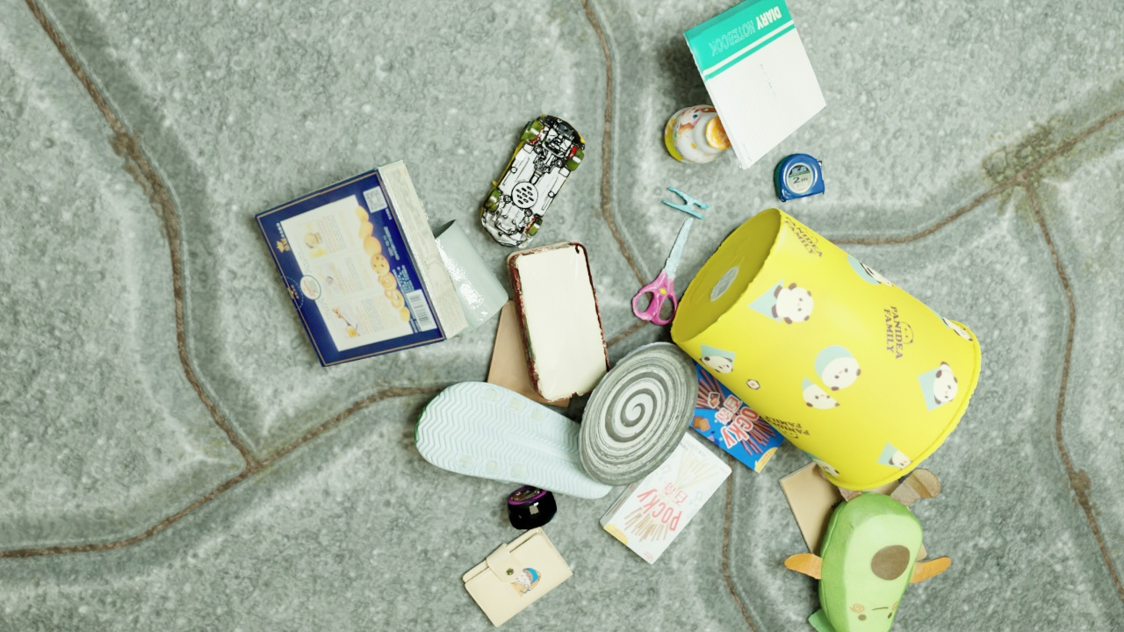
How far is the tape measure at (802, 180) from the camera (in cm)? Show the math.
Edge pixels: (774, 178), (823, 178)
True size ≈ 5.8 cm
Apparent size = 823 - 774 = 49 px
Focal length ≈ 810 px
Distance from the camera = focal length · true size / apparent size = 810 · 5.8 / 49 = 95.9 cm
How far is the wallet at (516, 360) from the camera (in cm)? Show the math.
Edge pixels: (506, 302), (565, 407)
True size ≈ 14.0 cm
Apparent size = √((565 - 506)² + (407 - 302)²) = 120 px
Distance from the camera = focal length · true size / apparent size = 810 · 14.0 / 120 = 94.5 cm
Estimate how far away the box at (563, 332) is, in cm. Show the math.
Edge pixels: (543, 246), (572, 396)
True size ≈ 17.0 cm
Apparent size = √((572 - 543)² + (396 - 246)²) = 153 px
Distance from the camera = focal length · true size / apparent size = 810 · 17.0 / 153 = 90.0 cm
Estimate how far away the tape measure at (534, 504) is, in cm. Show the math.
Edge pixels: (507, 507), (556, 507)
True size ≈ 5.9 cm
Apparent size = 556 - 507 = 49 px
Distance from the camera = focal length · true size / apparent size = 810 · 5.9 / 49 = 97.5 cm
